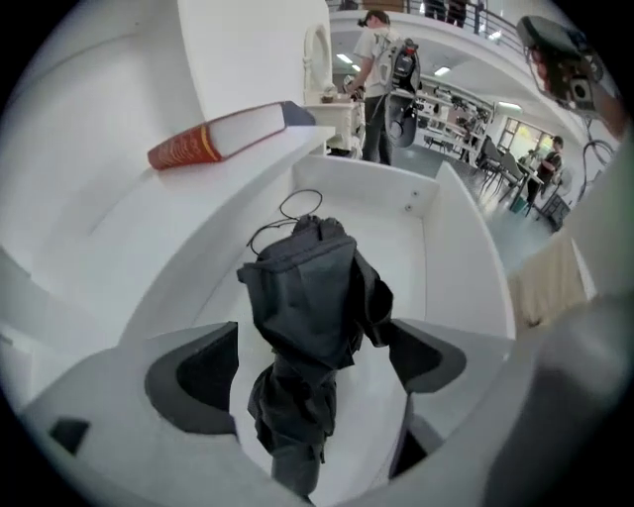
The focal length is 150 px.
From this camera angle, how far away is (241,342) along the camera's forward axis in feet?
0.516

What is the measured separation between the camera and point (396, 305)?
18.1 cm

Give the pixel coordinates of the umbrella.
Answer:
[307,297]

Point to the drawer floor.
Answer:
[394,253]

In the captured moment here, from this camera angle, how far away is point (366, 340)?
0.158m

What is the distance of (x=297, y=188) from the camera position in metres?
0.332

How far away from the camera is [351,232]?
255 mm

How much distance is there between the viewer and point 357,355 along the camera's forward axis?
149 millimetres
